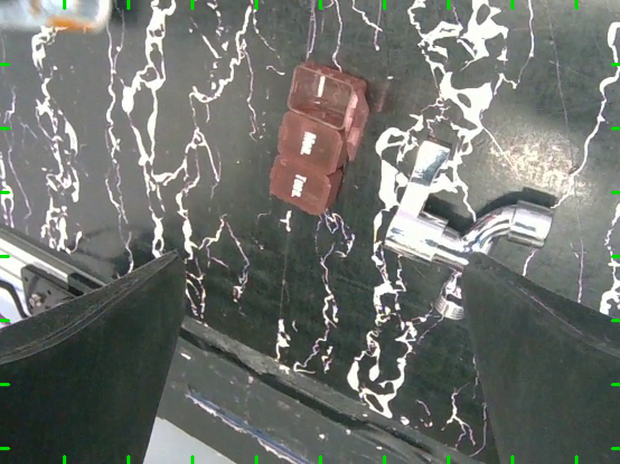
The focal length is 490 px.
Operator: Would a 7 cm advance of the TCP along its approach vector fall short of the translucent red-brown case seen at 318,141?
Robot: yes
